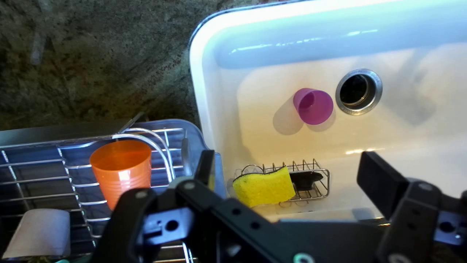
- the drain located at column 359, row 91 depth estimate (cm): 67.1
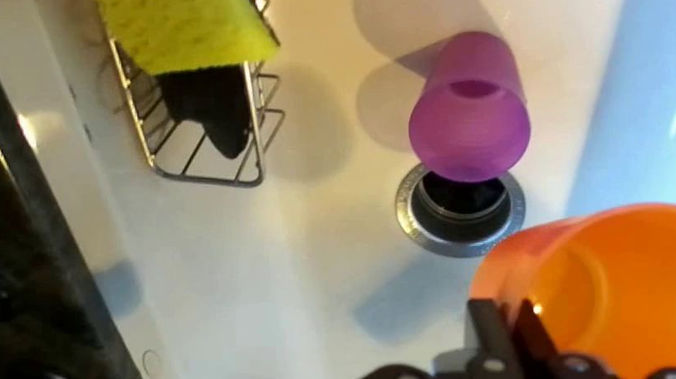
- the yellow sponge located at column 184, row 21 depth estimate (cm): 27.9
